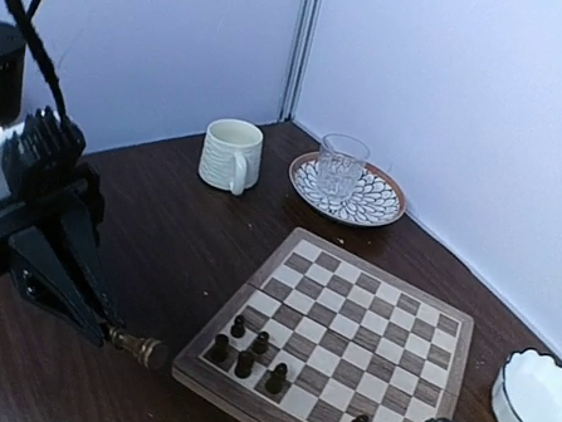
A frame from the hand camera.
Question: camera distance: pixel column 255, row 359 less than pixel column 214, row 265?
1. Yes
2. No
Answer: 1

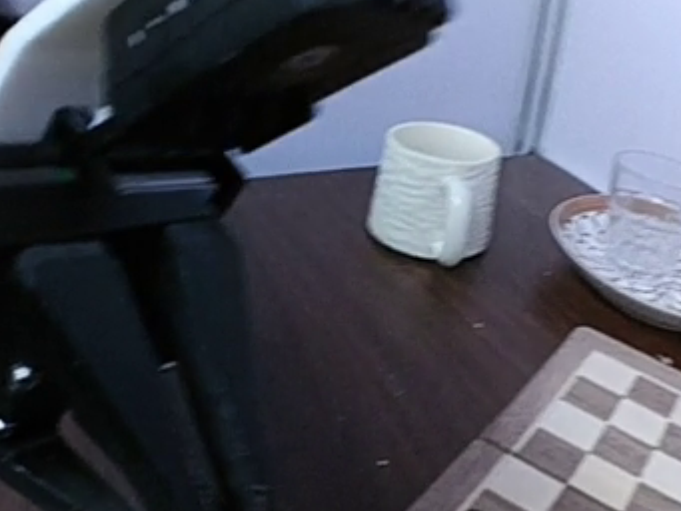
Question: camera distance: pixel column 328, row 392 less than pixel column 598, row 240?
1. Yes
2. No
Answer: 1

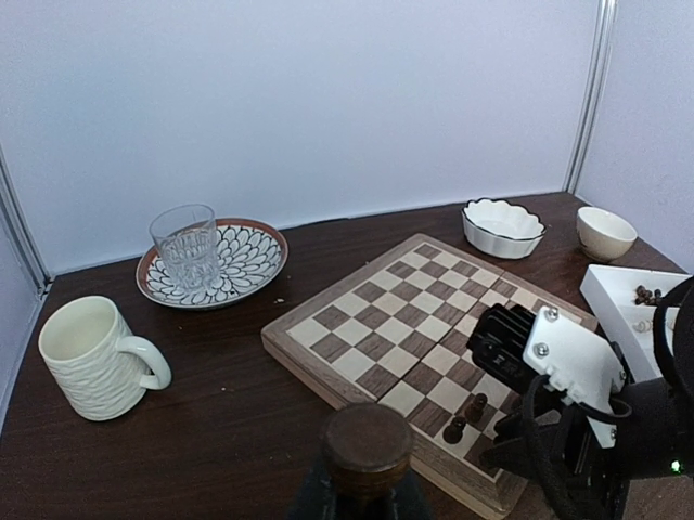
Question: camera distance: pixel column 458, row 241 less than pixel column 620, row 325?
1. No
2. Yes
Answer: 1

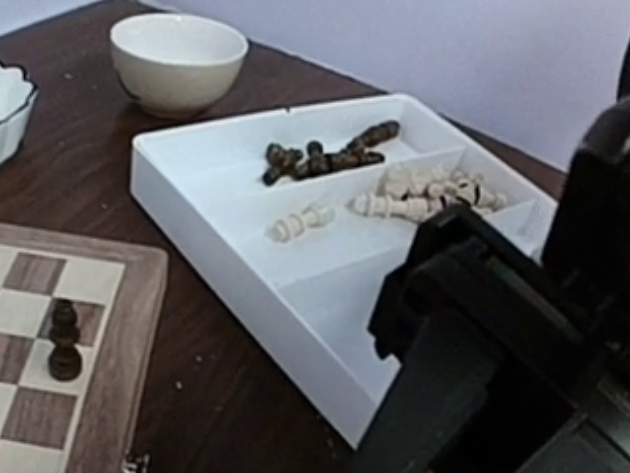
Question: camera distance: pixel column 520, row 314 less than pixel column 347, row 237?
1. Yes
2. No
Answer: 1

